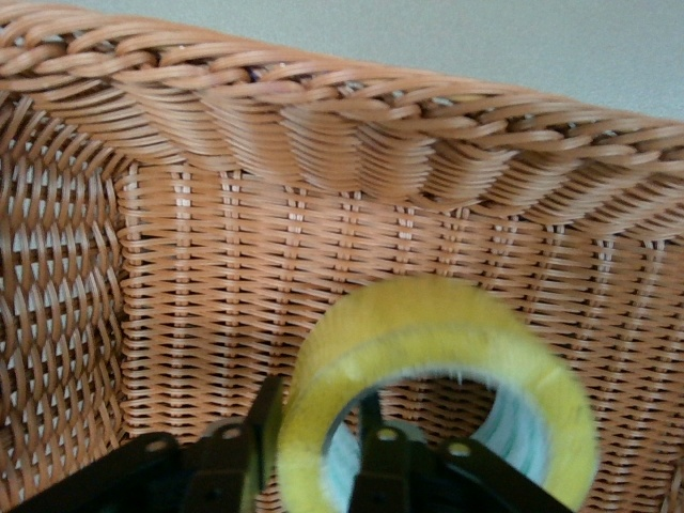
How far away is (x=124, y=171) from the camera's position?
0.538 ft

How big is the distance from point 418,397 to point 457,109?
135mm

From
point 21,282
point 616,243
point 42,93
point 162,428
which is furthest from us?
point 162,428

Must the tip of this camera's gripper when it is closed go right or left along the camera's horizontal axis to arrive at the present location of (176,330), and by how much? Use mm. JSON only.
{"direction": "left", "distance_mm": 65}

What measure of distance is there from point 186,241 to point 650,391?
8.81 inches

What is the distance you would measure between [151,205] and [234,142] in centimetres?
5.4

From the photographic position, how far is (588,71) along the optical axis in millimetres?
162

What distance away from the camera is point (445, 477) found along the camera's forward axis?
10.6 centimetres

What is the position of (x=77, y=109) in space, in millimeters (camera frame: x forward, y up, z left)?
(126, 47, 83)

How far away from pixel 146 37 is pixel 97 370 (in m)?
0.142

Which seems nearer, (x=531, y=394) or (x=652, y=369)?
(x=531, y=394)

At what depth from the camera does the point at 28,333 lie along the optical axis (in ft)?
0.492

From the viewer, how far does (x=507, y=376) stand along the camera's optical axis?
130 millimetres

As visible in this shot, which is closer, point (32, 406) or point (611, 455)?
point (32, 406)

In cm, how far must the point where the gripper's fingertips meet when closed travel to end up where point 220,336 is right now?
5.8

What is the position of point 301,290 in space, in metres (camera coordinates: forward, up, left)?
(0.180, -0.013, 0.019)

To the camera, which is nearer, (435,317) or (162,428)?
(435,317)

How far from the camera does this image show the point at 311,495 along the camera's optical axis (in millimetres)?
140

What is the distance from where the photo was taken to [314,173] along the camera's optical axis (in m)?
0.155

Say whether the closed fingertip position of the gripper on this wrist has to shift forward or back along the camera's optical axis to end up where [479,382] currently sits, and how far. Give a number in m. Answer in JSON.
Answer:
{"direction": "forward", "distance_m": 0.027}

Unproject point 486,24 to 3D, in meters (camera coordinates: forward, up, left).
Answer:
(0.157, 0.091, -0.054)

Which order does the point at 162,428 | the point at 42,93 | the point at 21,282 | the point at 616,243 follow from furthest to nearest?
1. the point at 162,428
2. the point at 616,243
3. the point at 21,282
4. the point at 42,93

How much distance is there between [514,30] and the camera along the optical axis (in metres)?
0.158

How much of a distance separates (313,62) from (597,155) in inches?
3.15

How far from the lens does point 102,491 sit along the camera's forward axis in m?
0.094

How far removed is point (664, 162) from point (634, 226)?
0.189 ft

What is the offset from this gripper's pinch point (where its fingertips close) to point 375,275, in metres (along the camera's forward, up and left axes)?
(0.014, 0.056, -0.023)
